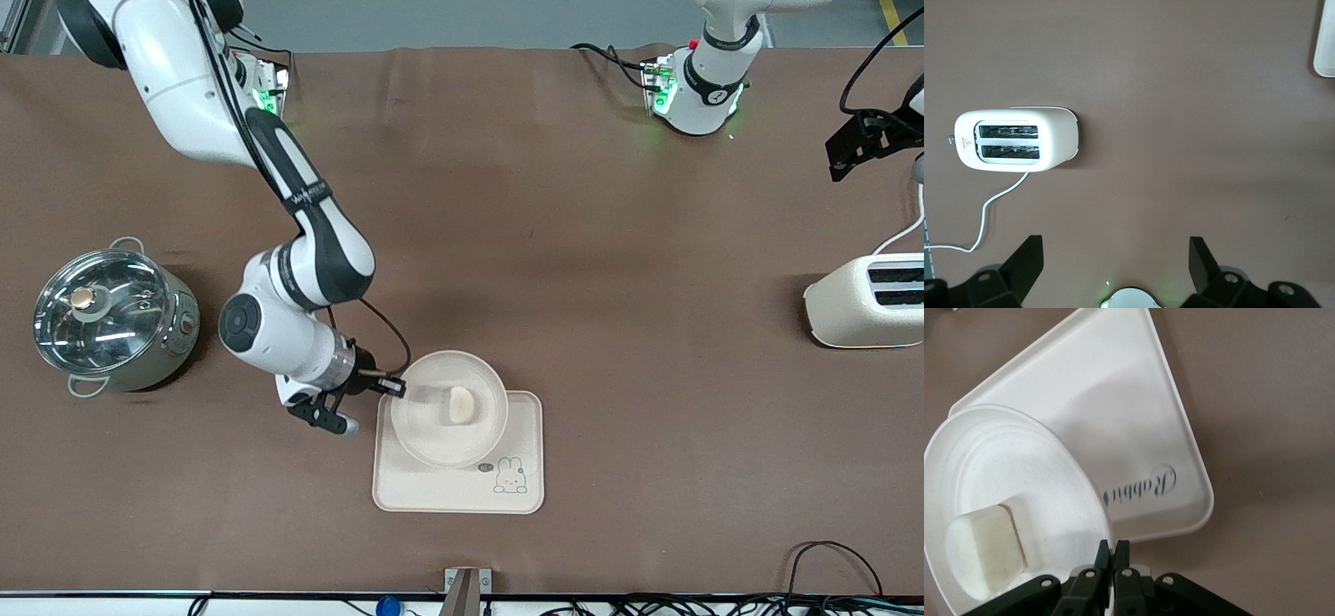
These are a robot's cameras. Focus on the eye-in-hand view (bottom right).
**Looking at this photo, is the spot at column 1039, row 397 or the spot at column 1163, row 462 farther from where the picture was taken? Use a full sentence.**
Depth comparison of the spot at column 1039, row 397 and the spot at column 1163, row 462: the farther is the spot at column 1039, row 397.

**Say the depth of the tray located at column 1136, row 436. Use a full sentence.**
The depth of the tray located at column 1136, row 436 is 230mm.

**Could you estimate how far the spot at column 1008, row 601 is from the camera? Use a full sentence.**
Seen from the camera, the spot at column 1008, row 601 lies at a depth of 97mm.

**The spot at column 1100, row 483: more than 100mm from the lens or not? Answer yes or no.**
yes

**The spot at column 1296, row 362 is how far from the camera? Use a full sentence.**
The photo places the spot at column 1296, row 362 at a depth of 175mm.

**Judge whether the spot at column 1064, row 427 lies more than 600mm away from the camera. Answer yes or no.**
no

